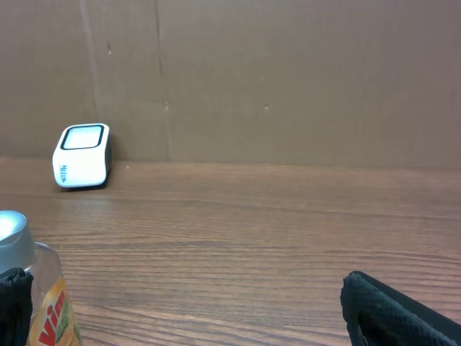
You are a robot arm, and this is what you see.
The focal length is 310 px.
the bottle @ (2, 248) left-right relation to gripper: left
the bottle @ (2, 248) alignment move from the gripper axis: left 10.5 cm and down 3.7 cm
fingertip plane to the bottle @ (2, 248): 6.4 cm
